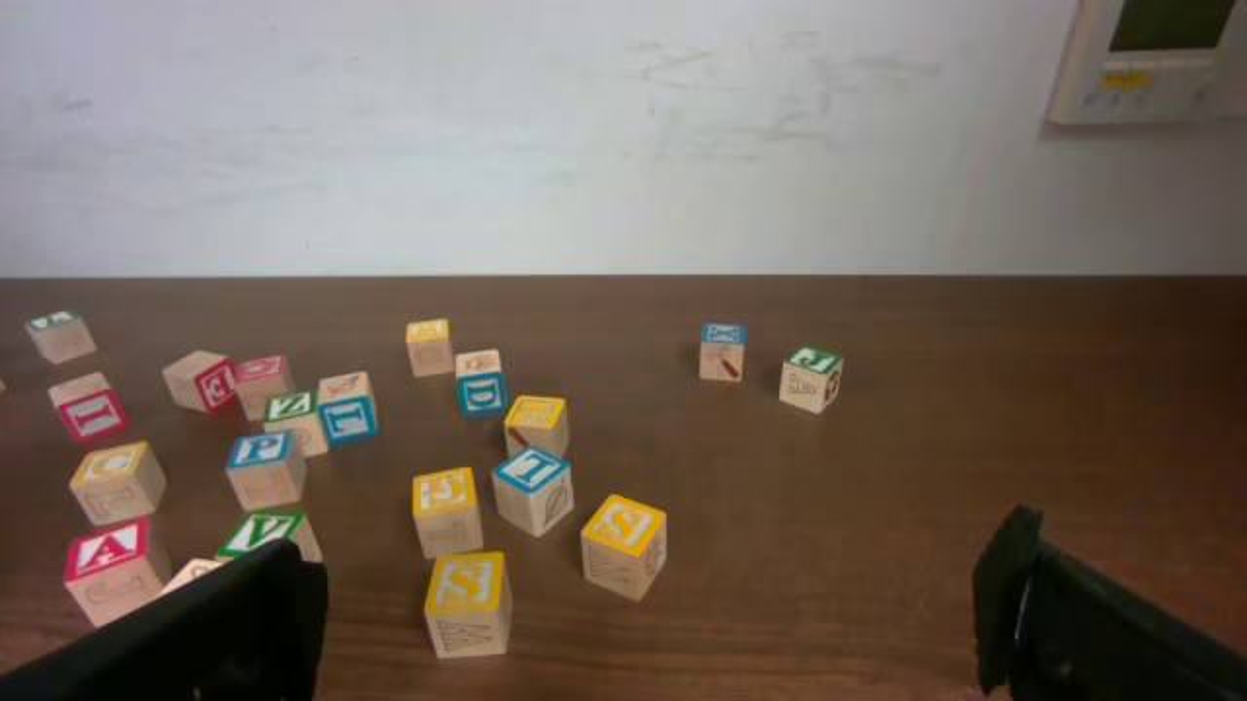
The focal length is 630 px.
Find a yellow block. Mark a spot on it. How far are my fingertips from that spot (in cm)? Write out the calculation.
Where the fingertips would meet: at (616, 580), depth ~ 9.5 cm
Yellow block: at (626, 522), depth ~ 29.5 cm
Forward = object depth - fingertip depth = 29.5 - 9.5 = 20.0 cm
Right of the fingertips ~ 0.4 cm
Down from the fingertips ~ 4.7 cm
Distance = sqrt(forward**2 + right**2 + down**2) = sqrt(20.0**2 + 0.4**2 + 4.7**2) = 20.5 cm
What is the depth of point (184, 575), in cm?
28.0
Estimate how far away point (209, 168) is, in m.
0.623
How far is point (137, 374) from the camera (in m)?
0.505
